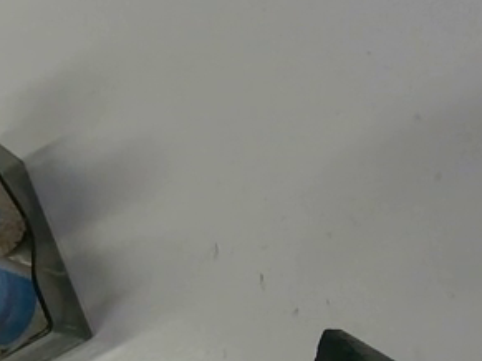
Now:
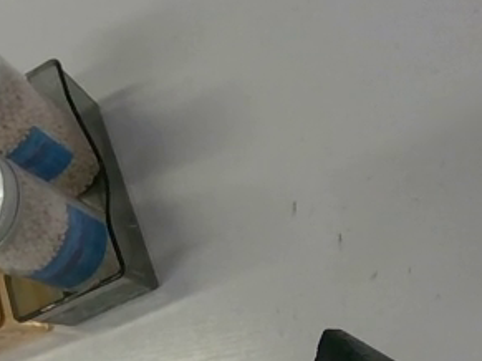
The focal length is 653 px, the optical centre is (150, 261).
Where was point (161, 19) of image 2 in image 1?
[79, 75]
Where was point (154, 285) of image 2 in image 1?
[88, 336]
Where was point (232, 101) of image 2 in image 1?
[151, 151]
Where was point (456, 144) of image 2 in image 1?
[362, 180]
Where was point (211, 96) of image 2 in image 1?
[131, 147]
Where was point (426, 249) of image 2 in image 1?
[343, 281]
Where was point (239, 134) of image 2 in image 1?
[160, 182]
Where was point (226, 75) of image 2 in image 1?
[144, 125]
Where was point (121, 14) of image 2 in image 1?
[41, 72]
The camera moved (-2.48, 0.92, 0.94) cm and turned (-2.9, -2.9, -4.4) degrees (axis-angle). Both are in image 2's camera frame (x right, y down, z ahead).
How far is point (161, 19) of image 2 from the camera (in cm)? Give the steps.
In image 1: (79, 75)
Lens distortion: small
Corrected for the turn = (79, 75) rotated by (2.9, 2.9, 4.4) degrees = (127, 36)
Shift in x = 127 - 161 = -34 px
Pixels from centre = 127 - 150 = -23 px
Depth = (focal length × move right - pixels from centre × move ahead) / shift = (653 × (-2.48) - (-23) × 0.94) / (-34) = (-1619.44 - (-21.62)) / (-34) = -1597.82 / (-34) = 47.0 cm
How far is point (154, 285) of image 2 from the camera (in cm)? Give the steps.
In image 1: (88, 336)
Lens distortion: small
Corrected for the turn = (88, 336) rotated by (2.9, 2.9, 4.4) degrees = (117, 299)
Shift in x = 117 - 154 = -37 px
Pixels from centre = 117 - 150 = -33 px
Depth = (focal length × move right - pixels from centre × move ahead) / shift = (653 × (-2.48) - (-33) × 0.94) / (-37) = (-1619.44 - (-31.02)) / (-37) = -1588.42 / (-37) = 42.9 cm
